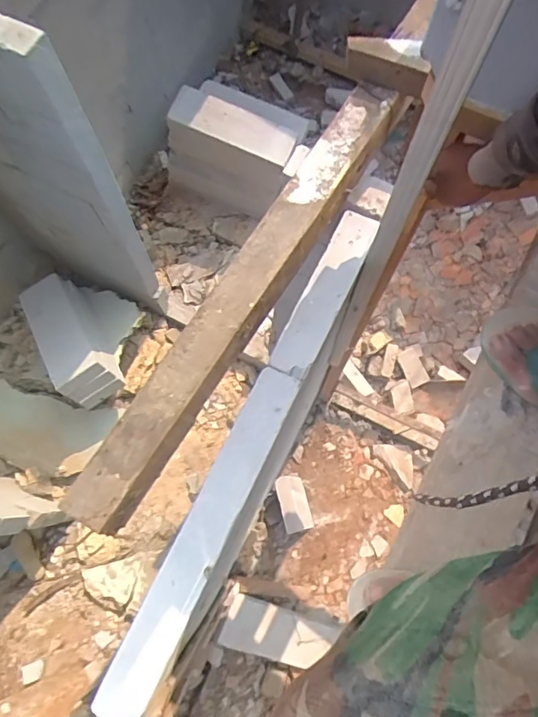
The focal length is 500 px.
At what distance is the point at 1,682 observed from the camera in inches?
90.56

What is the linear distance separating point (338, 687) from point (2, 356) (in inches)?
104.08

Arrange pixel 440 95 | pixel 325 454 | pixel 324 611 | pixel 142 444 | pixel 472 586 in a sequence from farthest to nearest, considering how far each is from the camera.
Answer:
pixel 325 454
pixel 324 611
pixel 142 444
pixel 440 95
pixel 472 586

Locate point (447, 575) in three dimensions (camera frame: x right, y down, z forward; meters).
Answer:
(0.105, 0.127, 0.296)

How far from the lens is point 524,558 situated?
30.7 centimetres

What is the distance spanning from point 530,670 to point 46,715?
2.770 metres

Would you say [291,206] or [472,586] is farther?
[291,206]

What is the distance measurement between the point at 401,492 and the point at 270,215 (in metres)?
2.175

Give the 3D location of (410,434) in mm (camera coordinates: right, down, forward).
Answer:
(779, 417, 2767)

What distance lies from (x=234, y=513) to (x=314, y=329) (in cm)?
34.3

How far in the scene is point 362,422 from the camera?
283.9cm

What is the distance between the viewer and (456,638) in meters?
0.245

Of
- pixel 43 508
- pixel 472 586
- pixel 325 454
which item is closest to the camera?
pixel 472 586

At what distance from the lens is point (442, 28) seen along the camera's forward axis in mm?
581

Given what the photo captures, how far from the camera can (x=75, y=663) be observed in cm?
240.5

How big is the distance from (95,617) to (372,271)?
235.1cm

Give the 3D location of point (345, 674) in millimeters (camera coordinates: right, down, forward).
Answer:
(35, 145, 231)

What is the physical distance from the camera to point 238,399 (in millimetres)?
2758

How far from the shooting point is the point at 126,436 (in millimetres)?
754

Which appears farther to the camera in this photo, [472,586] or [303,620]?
[303,620]

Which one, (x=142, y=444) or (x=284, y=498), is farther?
(x=284, y=498)

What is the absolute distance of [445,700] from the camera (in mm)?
216

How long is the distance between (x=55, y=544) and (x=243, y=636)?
1.085 metres
